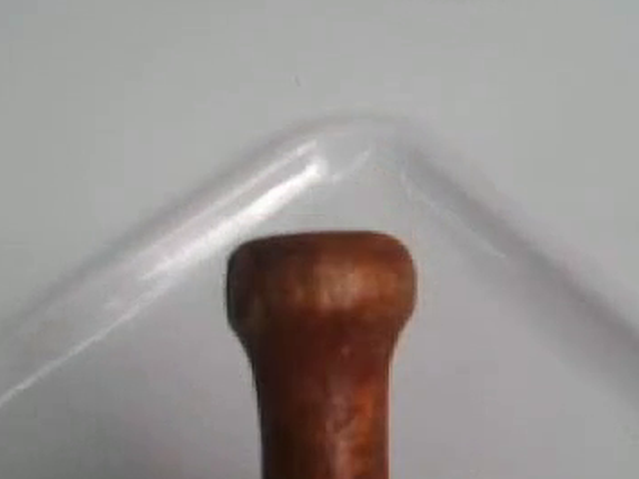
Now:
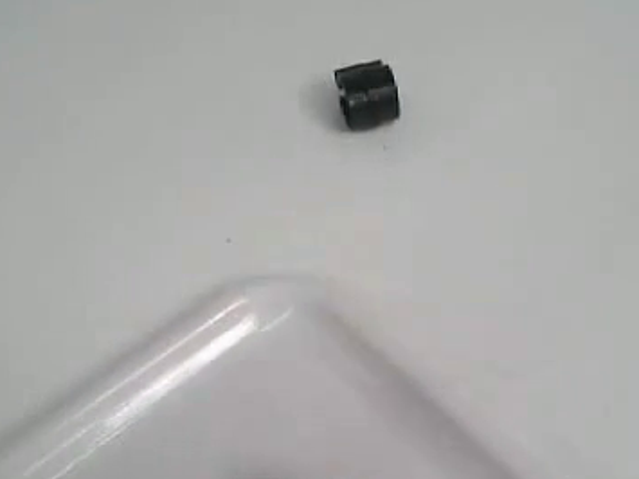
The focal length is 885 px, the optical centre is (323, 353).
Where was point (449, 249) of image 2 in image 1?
[569, 79]
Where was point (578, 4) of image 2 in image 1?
out of view
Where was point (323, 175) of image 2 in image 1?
out of view
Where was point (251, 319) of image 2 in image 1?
[318, 166]
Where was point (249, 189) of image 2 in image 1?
[320, 14]
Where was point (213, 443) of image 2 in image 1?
hidden
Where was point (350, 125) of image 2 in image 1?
out of view
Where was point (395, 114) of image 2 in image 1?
out of view
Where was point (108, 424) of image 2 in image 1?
[145, 287]
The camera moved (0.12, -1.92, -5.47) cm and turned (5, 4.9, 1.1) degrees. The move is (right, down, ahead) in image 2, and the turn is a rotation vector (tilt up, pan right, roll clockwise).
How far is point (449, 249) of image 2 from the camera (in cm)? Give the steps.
In image 1: (569, 79)
Lens distortion: small
Corrected for the turn = (569, 79) rotated by (-5, -4.9, -1.1) degrees = (480, 162)
Shift in y = 162 - 249 = -87 px
Pixels from centre = 162 - 353 = -191 px
Depth = (focal length * move down - pixels from centre * move ahead) / shift = (885 * (-1.92) - (-191) * (-5.47)) / (-87) = (-1699.2 - 1044.77) / (-87) = -2743.97 / (-87) = 31.5 cm
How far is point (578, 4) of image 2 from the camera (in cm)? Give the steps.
In image 1: out of view, so can't triangulate
Estimated depth ≈ 39.1 cm
